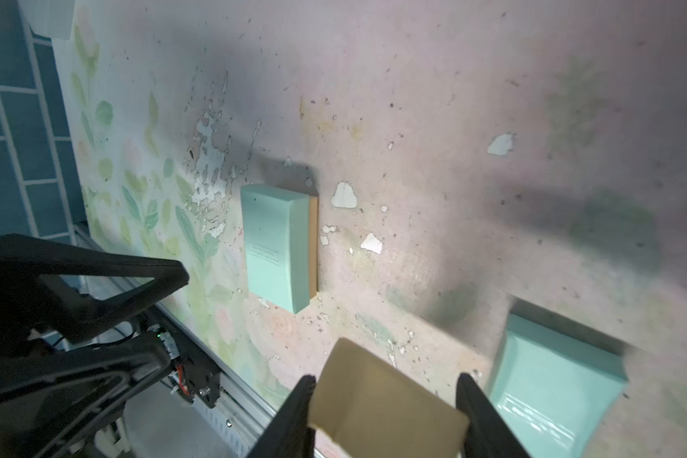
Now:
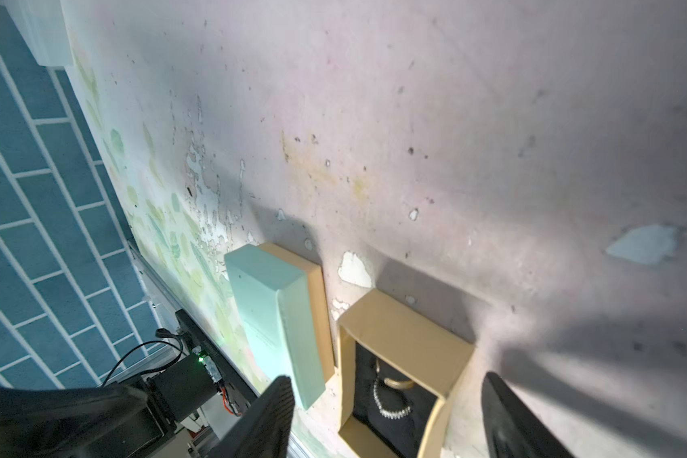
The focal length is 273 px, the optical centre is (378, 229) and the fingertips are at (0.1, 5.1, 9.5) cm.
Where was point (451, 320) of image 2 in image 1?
[410, 217]
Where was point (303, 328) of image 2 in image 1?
[302, 241]
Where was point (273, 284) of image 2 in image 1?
[286, 197]
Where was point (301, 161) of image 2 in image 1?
[314, 117]
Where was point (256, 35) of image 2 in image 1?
[293, 32]
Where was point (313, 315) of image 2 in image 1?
[308, 237]
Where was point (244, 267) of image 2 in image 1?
[258, 191]
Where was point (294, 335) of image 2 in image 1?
[296, 243]
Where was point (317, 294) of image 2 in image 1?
[313, 220]
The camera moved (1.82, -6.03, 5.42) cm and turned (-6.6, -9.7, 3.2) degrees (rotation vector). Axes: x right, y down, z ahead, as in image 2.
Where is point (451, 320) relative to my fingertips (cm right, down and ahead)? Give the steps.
Match in image 1: (410, 217)
Lens distortion: small
With the camera's turn undone = (410, 217) rotated by (6.6, 9.7, -3.2) degrees = (457, 181)
Disparity in y = 181 − 320 = -139 px
Pixels from centre = 181 − 229 = -48 px
Depth = (focal length × move down − pixels from centre × move ahead) / disparity = (273 × (-6.03) − (-48) × 5.42) / (-139) = (-1646.19 − (-260.16)) / (-139) = -1386.03 / (-139) = 10.0 cm
Right of the camera ≈ 2.7 cm
Down from the camera ≈ 3.1 cm
From the fingertips = (right, down, depth) − fingertips = (2.7, 3.1, 10.0) − (0.1, 5.1, 9.5) = (2.6, -2.0, 0.5) cm
Would the fingertips close on that exact spot? maybe
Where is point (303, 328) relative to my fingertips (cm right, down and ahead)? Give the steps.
Match in image 1: (302, 241)
Lens distortion: small
With the camera's turn undone = (302, 241) rotated by (6.6, 9.7, -3.2) degrees = (350, 212)
Disparity in y = 212 − 328 = -116 px
Pixels from centre = 212 − 229 = -17 px
Depth = (focal length × move down − pixels from centre × move ahead) / disparity = (273 × (-6.03) − (-17) × 5.42) / (-116) = (-1646.19 − (-92.14)) / (-116) = -1554.05 / (-116) = 13.4 cm
Right of the camera ≈ -3.7 cm
Down from the camera ≈ 4.5 cm
From the fingertips = (right, down, depth) − fingertips = (-3.7, 4.5, 13.4) − (0.1, 5.1, 9.5) = (-3.8, -0.6, 3.9) cm
Would the fingertips close on that exact spot? no
